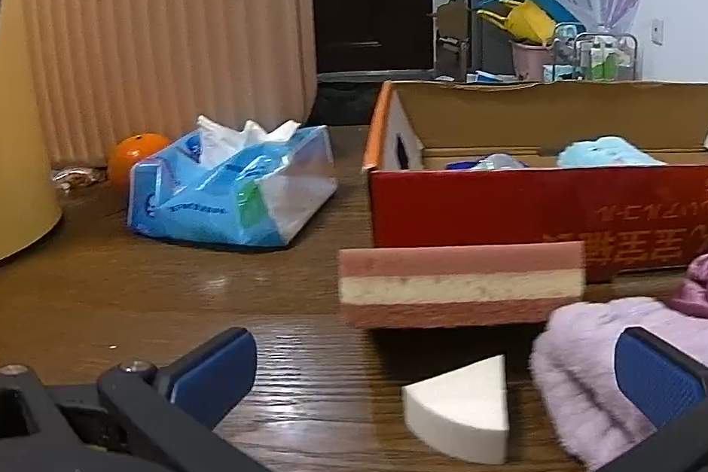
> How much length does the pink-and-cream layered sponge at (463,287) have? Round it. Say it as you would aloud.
Ten centimetres.
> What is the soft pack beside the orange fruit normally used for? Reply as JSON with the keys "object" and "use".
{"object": "pack of tissues", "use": "wiping hands, faces or small spills"}
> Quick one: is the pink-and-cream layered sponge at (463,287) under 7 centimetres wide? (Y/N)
Y.
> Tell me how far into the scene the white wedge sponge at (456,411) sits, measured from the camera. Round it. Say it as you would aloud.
Nineteen centimetres.
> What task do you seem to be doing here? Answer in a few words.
Picking up or sorting tabletop items.
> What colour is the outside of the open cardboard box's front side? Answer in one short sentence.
The front of the box is red.
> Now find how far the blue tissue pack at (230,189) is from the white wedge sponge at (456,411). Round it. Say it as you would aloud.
Twenty-three centimetres.
